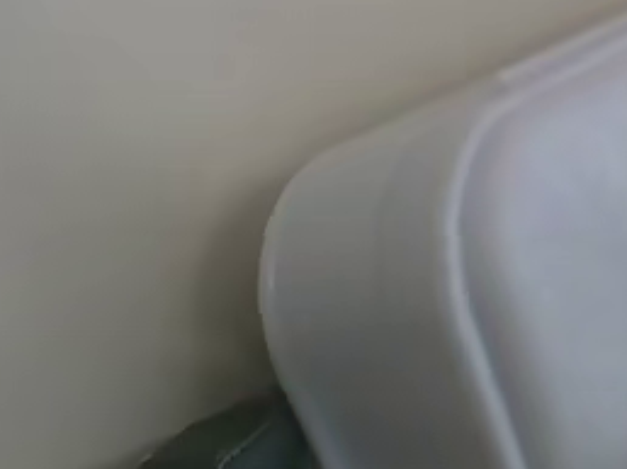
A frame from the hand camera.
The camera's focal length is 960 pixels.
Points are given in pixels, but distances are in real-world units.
Prompt: Measure the spot at <601, 71> to the spot at <139, 287>, straight line. Roughly is fine.
Response: 2 inches.

Prompt: Can you tell how far the spot at <521, 450> is from the camera? Roughly is fine.
Response: 3 inches.

Prompt: what is distance between the spot at <521, 450> and the spot at <458, 134>
Roughly is fine.
Response: 1 inch.

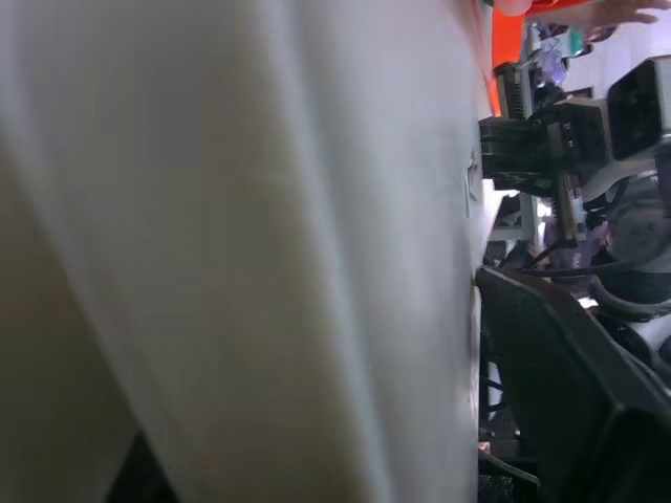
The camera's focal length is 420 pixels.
Prompt: Measure the spot at <560, 101> to the spot at <553, 313>, straight line. Roughly is fine.
Response: 8 inches.

Prompt: Can you tell how far the spot at <560, 101> is from the camera? Roughly is fine.
Response: 9 inches.

Prompt: what is distance between the spot at <123, 174> and the spot at <576, 345>
Roughly is fine.
Response: 3 inches.

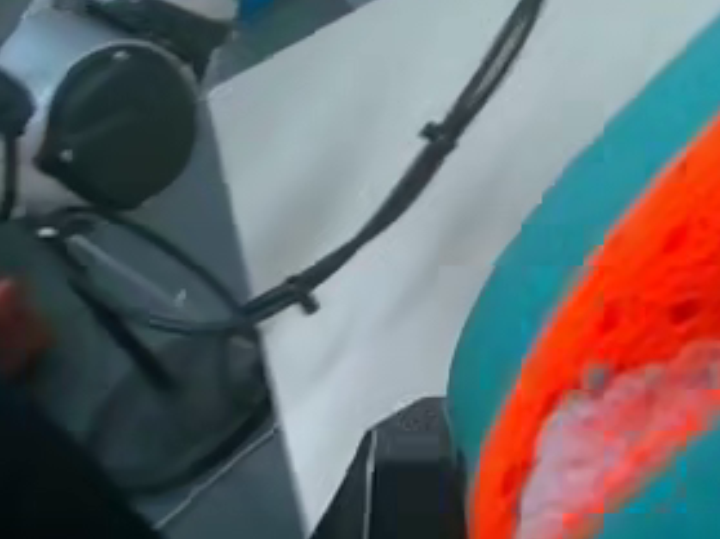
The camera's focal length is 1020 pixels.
Prompt: Measure the spot at <171, 114> to the spot at <489, 308>, straight line. Roughly is fine.
Response: 12 inches.

Prompt: Can you tell how far the spot at <73, 101> is from the camera? Roughly is fine.
Response: 14 inches.

Prompt: what is distance between the spot at <3, 122> and the spot at <664, 357>
Roughly is fine.
Response: 13 inches.

